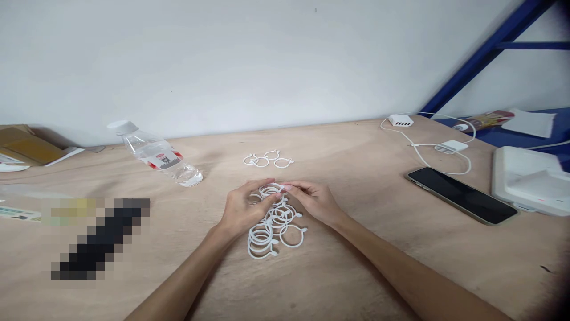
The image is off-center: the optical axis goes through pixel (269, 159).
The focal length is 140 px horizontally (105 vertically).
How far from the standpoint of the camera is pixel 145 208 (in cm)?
34.2

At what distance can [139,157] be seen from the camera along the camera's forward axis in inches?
9.85

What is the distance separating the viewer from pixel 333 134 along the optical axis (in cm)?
49.3

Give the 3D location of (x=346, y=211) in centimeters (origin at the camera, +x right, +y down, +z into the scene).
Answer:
(15.7, 14.0, 28.2)

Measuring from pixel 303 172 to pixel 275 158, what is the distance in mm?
103

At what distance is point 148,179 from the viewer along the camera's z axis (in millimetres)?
405

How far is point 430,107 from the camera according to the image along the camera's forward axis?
1.756 ft

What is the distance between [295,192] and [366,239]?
0.129 metres

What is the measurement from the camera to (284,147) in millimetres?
453

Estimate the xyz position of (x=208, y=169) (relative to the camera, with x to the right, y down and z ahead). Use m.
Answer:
(-0.184, 0.040, 0.418)

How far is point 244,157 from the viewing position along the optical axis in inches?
17.06

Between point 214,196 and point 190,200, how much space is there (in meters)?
0.059

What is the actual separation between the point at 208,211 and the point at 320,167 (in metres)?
0.308

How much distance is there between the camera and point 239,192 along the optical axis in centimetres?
22.4

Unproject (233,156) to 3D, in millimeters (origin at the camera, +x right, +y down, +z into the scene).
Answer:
(-115, -11, 441)

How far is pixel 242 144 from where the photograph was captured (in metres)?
0.482

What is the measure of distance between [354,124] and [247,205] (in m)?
0.565

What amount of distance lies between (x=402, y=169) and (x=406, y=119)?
31.5 centimetres
